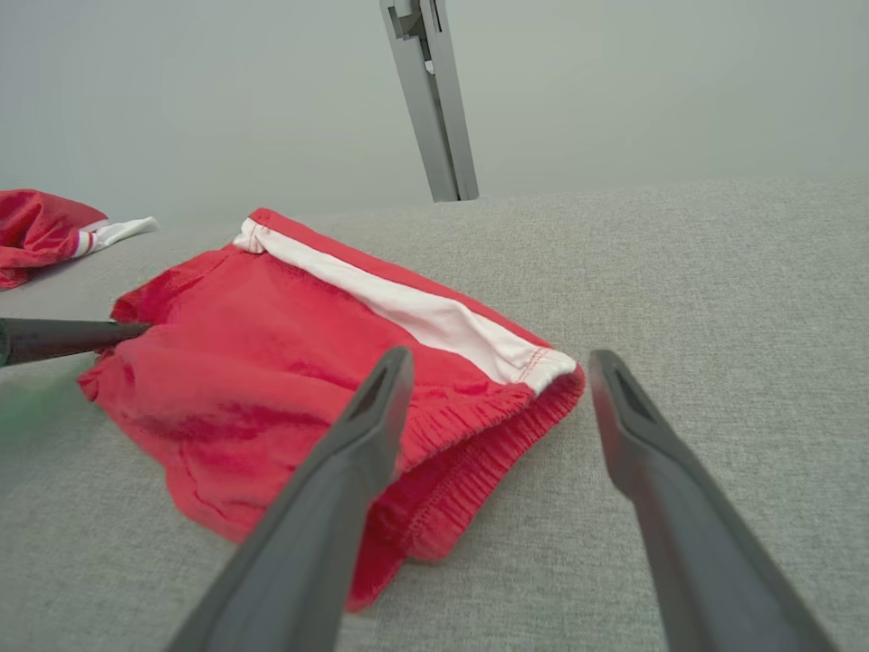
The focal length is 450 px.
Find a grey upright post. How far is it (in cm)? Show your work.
Position in the image: (435, 99)
Endpoints: (406, 103), (460, 94)
Apparent span = sqrt((460 - 406)^2 + (103 - 94)^2) = 55 px
True span: about 7.8 cm
Distance from the camera = focal length * true span / apparent span = 450 * 7.8 / 55 = 63.8 cm
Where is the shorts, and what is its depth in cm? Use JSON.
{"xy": [286, 362], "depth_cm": 23.1}
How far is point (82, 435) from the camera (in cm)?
23.9
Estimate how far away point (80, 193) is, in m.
0.805
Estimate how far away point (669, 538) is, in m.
0.066
